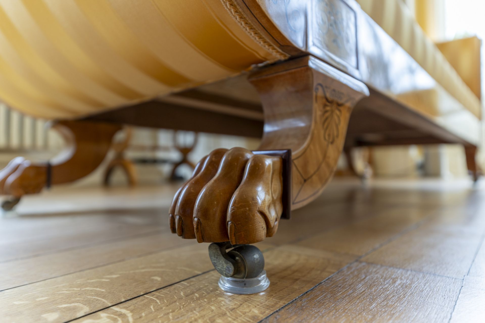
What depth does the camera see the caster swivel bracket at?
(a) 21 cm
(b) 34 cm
b
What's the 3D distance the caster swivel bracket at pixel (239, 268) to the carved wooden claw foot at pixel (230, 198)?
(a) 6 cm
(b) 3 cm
a
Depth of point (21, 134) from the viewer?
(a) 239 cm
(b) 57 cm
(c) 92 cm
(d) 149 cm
d
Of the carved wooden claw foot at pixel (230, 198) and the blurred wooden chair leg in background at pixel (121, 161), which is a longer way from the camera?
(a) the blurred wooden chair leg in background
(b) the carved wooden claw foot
a
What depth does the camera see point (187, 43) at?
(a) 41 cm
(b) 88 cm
a
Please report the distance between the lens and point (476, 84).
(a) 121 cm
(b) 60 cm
a
